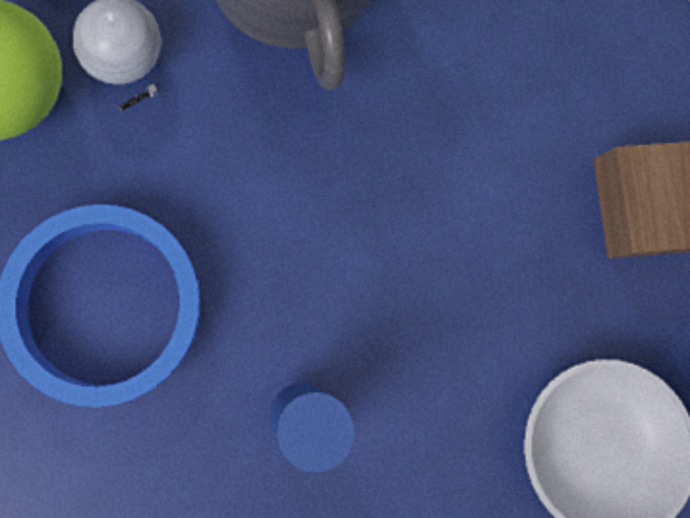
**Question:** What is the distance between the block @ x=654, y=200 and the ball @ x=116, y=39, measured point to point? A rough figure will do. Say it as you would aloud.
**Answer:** two hundred seventy millimetres

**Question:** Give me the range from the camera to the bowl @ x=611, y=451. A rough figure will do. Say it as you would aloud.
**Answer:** four hundred thirty-nine millimetres

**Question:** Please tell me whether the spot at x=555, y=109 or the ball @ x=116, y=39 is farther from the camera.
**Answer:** the spot at x=555, y=109

